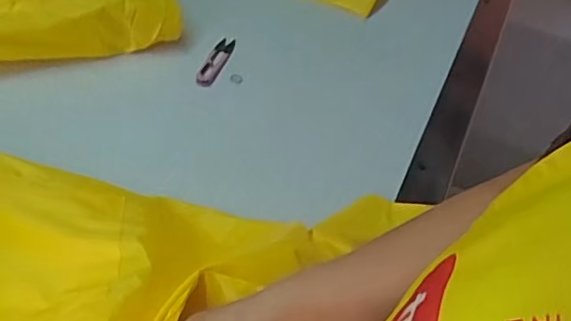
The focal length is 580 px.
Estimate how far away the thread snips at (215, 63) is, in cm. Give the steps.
Opposite edges: (231, 39), (200, 86)
True span ≈ 7.2 cm
Span in the image = sqrt((231 - 200)^2 + (86 - 39)^2) = 56 px
Distance = focal length * true span / span in the image = 580 * 7.2 / 56 = 74.6 cm
